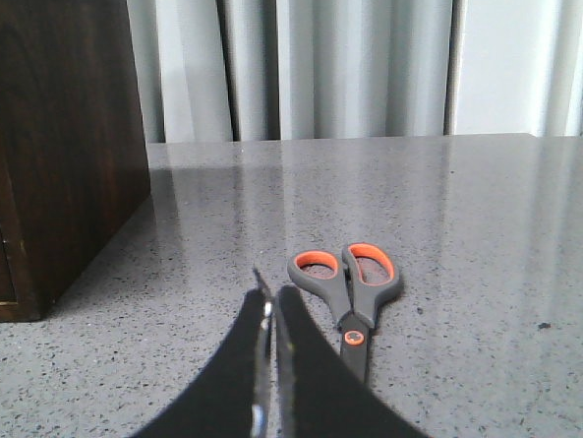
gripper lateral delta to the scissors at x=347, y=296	right by 0.049m
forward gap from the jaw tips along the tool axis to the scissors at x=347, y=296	0.160m
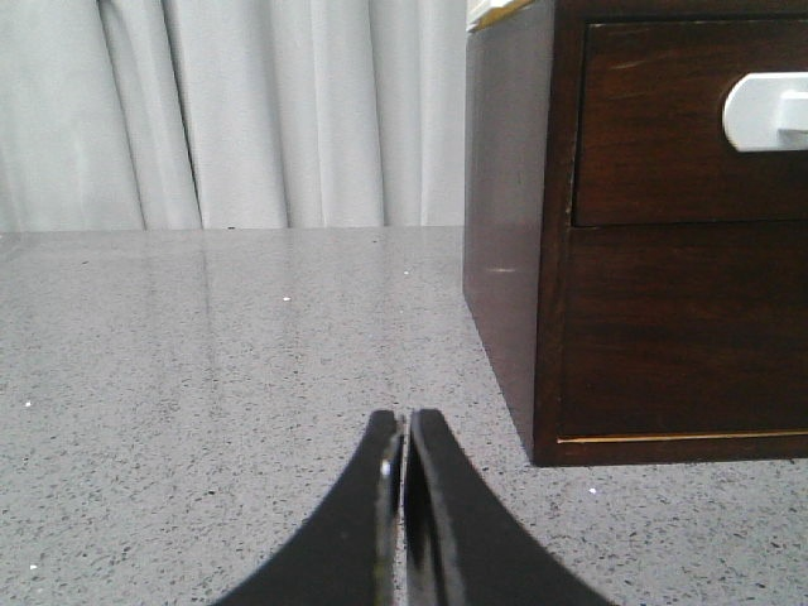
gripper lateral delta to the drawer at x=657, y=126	right by 0.103m
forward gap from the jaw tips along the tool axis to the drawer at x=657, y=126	0.157m
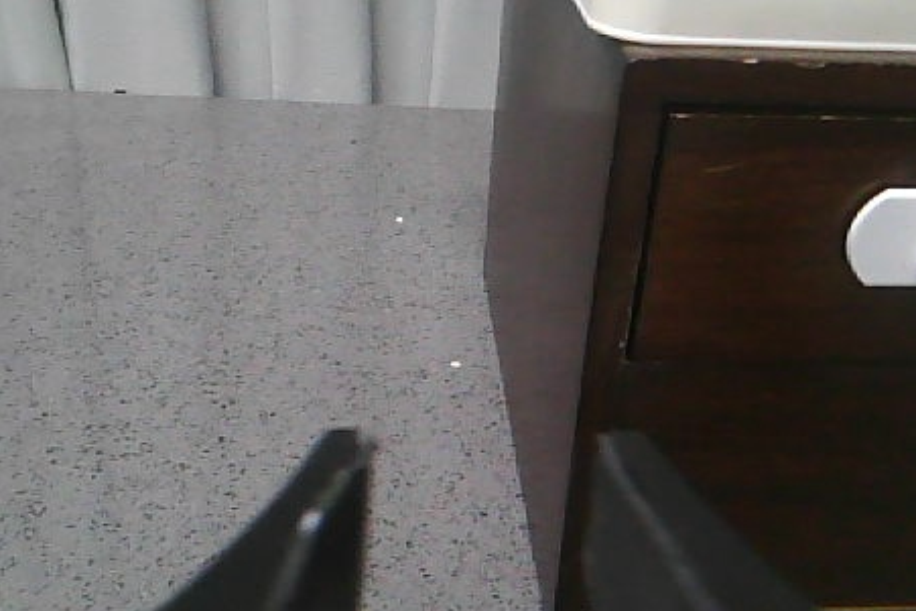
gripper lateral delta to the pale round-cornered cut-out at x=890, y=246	right by 0.115m
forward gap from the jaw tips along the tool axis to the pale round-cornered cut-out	0.159m
